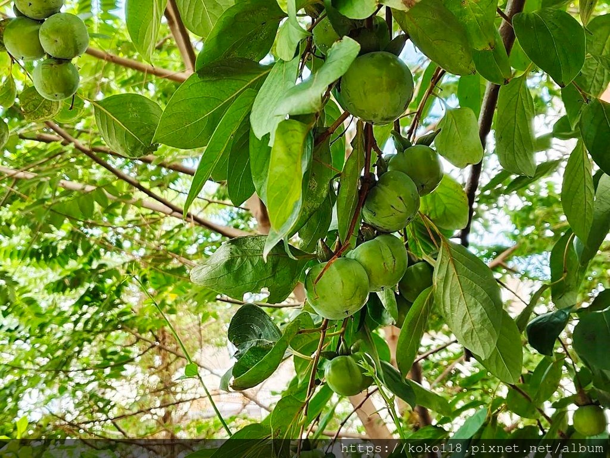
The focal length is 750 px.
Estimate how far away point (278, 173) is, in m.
0.436
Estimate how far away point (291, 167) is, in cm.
44.0
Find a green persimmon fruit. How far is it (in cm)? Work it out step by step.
Position in the image: (376, 87)
Endpoints: (339, 102), (410, 74)
Apparent span = sqrt((410 - 339)^2 + (102 - 74)^2) = 76 px
Physical span ≈ 5.2 cm
Distance = focal length * physical span / apparent span = 750 * 5.2 / 76 = 51.3 cm
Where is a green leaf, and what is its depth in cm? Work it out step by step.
Position in the image: (220, 143)
Endpoints: (184, 211), (250, 89)
Apparent span = sqrt((250 - 184)^2 + (211 - 89)^2) = 139 px
Physical span ≈ 9.8 cm
Distance = focal length * physical span / apparent span = 750 * 9.8 / 139 = 52.9 cm
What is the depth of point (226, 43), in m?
0.534
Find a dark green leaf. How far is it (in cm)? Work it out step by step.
Position in the image: (468, 299)
Endpoints: (445, 238), (489, 356)
Apparent span = sqrt((489 - 445)^2 + (356 - 238)^2) = 126 px
Physical span ≈ 10.8 cm
Distance = focal length * physical span / apparent span = 750 * 10.8 / 126 = 64.3 cm
